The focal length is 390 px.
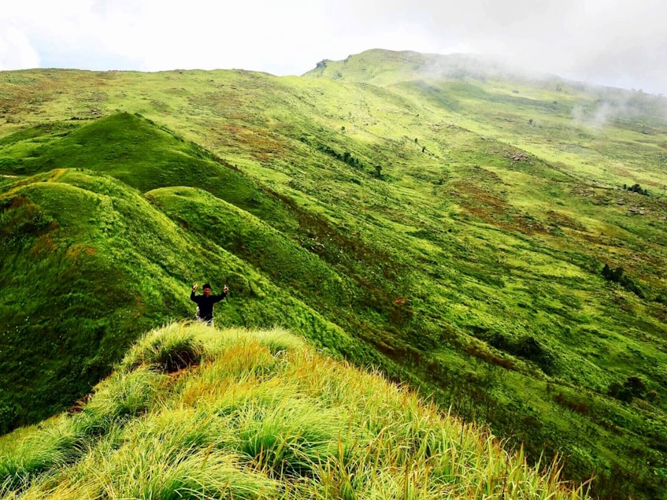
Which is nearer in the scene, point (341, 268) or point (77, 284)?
point (77, 284)

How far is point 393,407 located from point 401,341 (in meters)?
24.2

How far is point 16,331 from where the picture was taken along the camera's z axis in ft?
42.5

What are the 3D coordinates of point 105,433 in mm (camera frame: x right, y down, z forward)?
(-3821, 3078, 6314)

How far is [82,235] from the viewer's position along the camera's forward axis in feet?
53.7

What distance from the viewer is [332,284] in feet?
105

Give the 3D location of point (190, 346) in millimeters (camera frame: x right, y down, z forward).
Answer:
(-3340, 2265, 8892)

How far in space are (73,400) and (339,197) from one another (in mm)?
63383

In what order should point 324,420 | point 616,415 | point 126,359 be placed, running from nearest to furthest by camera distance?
point 324,420, point 126,359, point 616,415

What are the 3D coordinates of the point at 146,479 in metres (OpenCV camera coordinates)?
(-1.89, 2.31, 3.81)

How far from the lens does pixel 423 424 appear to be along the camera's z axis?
18.1ft

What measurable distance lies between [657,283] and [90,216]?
8805cm

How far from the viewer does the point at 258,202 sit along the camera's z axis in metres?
41.9

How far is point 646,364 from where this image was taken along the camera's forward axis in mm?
41335

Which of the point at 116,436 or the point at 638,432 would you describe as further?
the point at 638,432

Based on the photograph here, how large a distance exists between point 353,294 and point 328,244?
9382 millimetres

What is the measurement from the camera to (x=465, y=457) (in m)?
4.73

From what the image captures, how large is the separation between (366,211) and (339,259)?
32754 mm

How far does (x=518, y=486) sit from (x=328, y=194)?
68702mm

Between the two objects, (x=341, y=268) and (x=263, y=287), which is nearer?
(x=263, y=287)

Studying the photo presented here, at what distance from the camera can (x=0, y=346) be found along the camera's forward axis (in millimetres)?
12519

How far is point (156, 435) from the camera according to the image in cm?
477

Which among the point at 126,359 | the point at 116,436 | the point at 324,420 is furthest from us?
the point at 126,359
